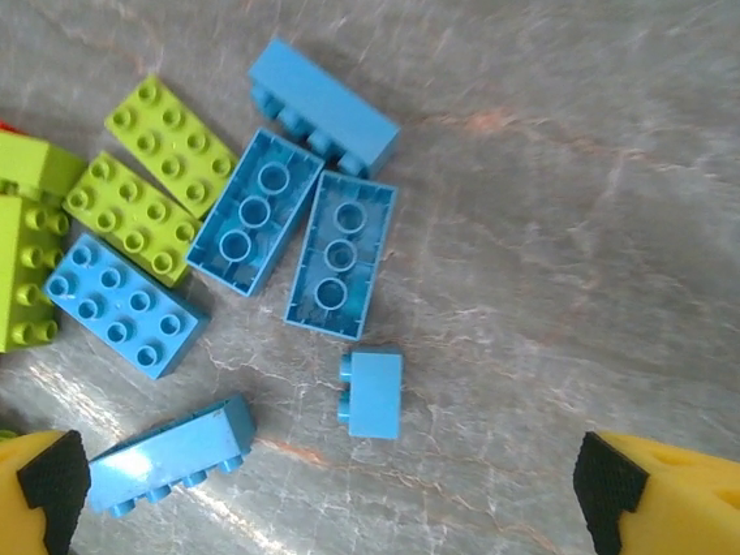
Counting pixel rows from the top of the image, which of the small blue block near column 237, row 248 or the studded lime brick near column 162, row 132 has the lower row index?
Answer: the studded lime brick
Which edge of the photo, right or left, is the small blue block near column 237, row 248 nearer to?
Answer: left
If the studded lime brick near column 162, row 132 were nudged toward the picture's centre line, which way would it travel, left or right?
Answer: right
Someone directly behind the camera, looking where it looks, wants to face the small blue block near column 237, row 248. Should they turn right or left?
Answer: left
